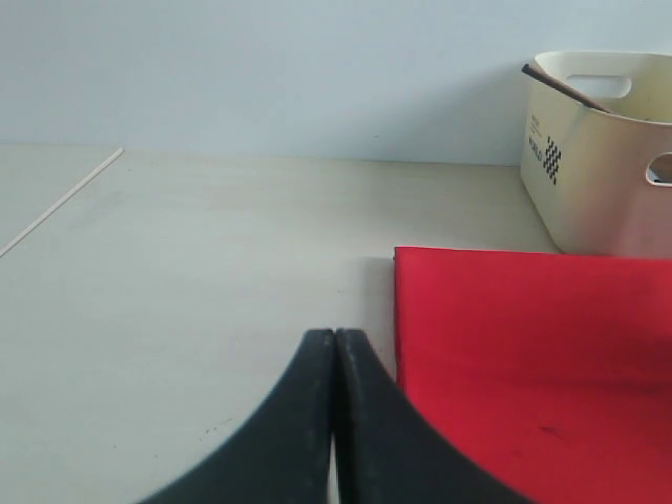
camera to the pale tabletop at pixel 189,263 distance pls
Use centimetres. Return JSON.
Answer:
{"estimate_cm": 47.7}
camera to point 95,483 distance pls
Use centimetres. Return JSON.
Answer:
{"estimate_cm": 29.2}
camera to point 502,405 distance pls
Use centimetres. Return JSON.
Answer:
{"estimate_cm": 32.0}
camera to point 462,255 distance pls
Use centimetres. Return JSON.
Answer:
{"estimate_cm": 43.1}
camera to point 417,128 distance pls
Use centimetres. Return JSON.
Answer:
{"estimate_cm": 64.5}
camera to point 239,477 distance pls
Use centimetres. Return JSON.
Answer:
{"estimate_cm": 6.3}
